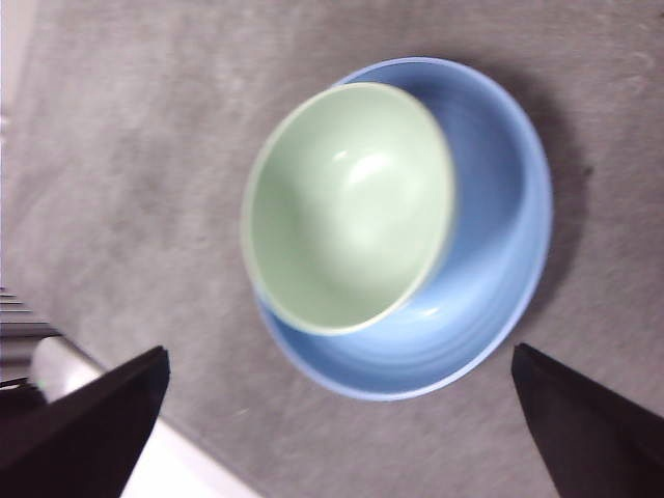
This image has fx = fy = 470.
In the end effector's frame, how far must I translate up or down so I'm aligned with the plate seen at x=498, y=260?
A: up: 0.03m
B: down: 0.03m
B
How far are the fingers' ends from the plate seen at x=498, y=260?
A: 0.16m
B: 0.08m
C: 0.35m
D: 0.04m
A
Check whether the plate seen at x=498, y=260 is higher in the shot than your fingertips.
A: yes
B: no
A
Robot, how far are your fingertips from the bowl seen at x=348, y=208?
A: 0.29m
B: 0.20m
B
